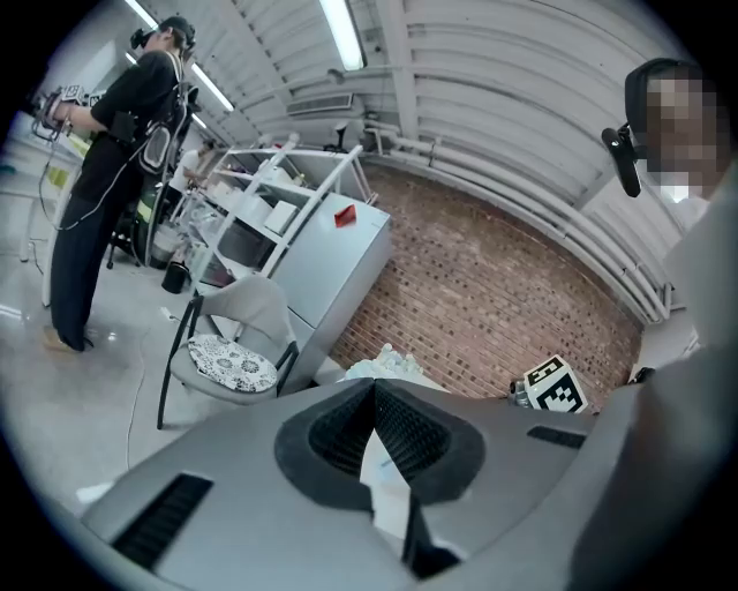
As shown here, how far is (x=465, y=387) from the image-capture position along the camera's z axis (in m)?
1.265

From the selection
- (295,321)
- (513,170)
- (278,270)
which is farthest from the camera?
(513,170)

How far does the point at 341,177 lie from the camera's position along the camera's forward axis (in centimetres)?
146.1

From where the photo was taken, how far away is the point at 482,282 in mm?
1419

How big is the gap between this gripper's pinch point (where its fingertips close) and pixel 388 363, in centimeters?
70.4

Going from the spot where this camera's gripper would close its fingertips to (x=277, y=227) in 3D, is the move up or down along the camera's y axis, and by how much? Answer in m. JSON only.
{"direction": "up", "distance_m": 0.566}

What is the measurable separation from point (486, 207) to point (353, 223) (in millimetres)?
1489

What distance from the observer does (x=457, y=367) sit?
1.320m

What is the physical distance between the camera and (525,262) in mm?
1355

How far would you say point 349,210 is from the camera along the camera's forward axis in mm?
1100

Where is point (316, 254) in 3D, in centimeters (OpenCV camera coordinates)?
(-36.8, -25.2, 110.0)

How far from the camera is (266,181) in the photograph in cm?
139.9

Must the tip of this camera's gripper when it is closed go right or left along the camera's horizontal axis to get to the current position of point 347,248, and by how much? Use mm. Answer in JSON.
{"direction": "left", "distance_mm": 164}

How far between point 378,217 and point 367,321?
35.59 inches

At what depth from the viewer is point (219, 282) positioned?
1666mm

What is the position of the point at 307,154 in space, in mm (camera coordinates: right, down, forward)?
(-624, -1328, 1349)

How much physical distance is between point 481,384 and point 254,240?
264.2cm

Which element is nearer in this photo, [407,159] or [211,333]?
[211,333]

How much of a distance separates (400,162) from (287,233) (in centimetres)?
165.2

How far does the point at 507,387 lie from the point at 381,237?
162.9 cm

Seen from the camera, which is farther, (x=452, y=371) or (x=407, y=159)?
(x=407, y=159)

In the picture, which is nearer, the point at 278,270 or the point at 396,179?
the point at 278,270

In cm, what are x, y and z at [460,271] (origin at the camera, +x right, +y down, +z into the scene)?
(80.3, -19.2, 148.4)

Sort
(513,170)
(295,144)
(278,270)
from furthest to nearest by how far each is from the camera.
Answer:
(295,144), (513,170), (278,270)

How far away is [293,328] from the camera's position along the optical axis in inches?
40.37

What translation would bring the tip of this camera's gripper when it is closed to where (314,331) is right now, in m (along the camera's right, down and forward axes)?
(-0.361, 0.183, 0.901)

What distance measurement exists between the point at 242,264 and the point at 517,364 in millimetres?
2788
